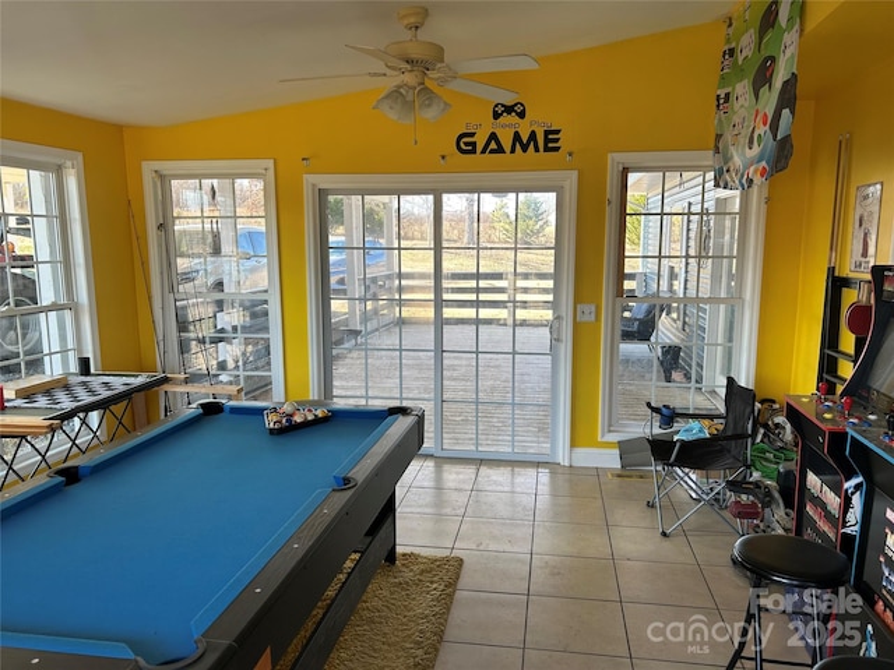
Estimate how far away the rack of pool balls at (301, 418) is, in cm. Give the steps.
Endpoints: (265, 428), (330, 411)
Real span ≈ 32.8 cm
Span in pixels = √((330 - 265)² + (428 - 411)²) = 67 px
Focal length ≈ 610 px
Distance from the camera = focal length · real span / span in pixels = 610 · 32.8 / 67 = 298.6 cm
